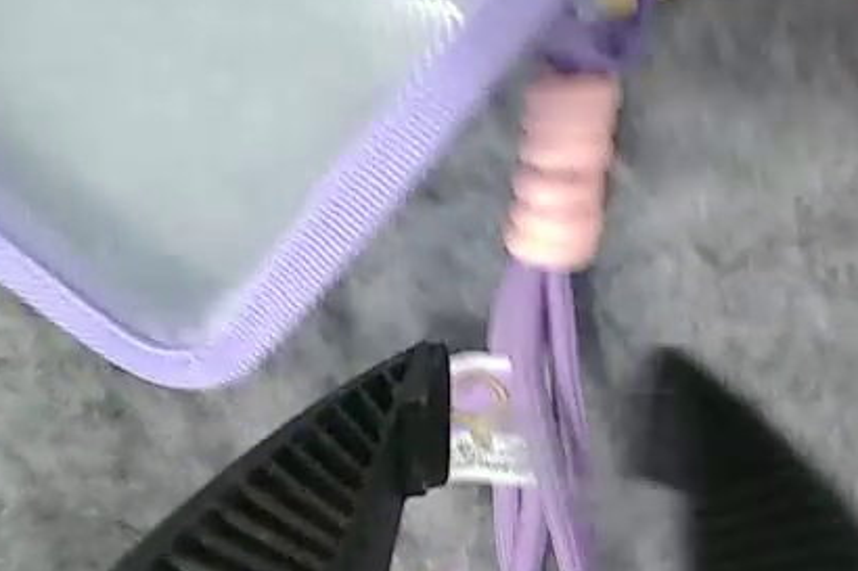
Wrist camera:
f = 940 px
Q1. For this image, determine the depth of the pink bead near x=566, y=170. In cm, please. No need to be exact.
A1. I'd estimate 17 centimetres.

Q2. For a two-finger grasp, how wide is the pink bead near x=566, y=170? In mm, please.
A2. Somewhere near 16 millimetres.

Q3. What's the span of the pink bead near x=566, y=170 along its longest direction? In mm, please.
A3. Best guess, 35 millimetres.

